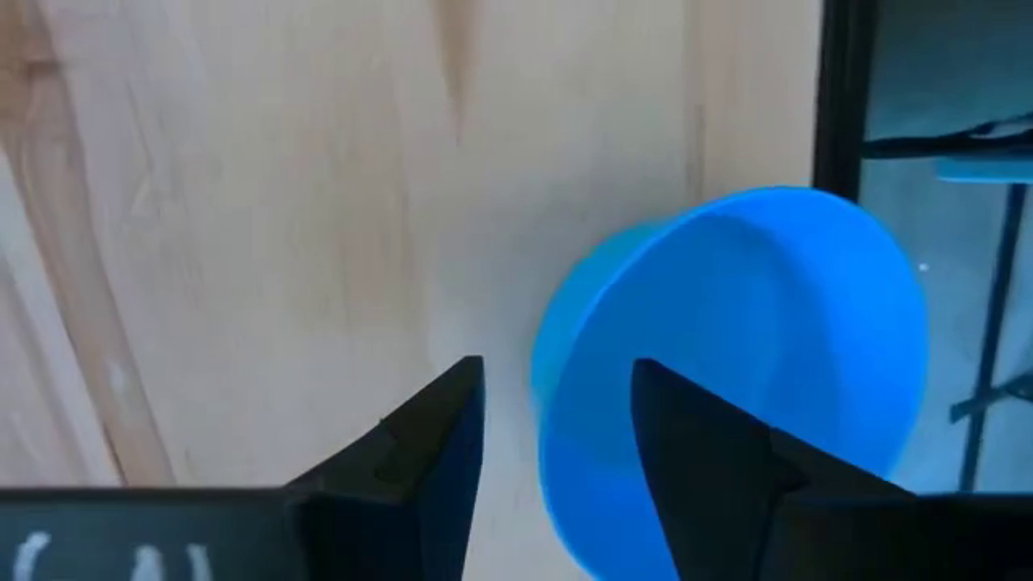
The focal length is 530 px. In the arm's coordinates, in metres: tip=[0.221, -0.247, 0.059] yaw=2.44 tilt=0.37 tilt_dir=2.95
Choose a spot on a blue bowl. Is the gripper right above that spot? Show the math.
Blue bowl: at (759, 291)
Spot straight below the gripper: (503, 335)
Error right in the picture ≈ 0.076 m
Error up in the picture ≈ 0.011 m
Picture right, in the arm's axes = (cos(yaw), sin(yaw)) = (cos(2.44), sin(2.44)) = (-0.764, 0.645)
Picture up, in the arm's axes = (-sin(yaw), cos(yaw)) = (-0.645, -0.764)
Move = error right × picture right + error up × picture up = 0.076 × (-0.764, 0.645) + 0.011 × (-0.645, -0.764) = (-0.065, 0.041) m
Goal = tip + move = (0.221, -0.247) + (-0.065, 0.041) = (0.156, -0.206) m
Distance to move = √((-0.065)² + 0.041²) = 0.077 m
Lined up (within 0.02 m)? 0.077 ≥ 0.02, so no
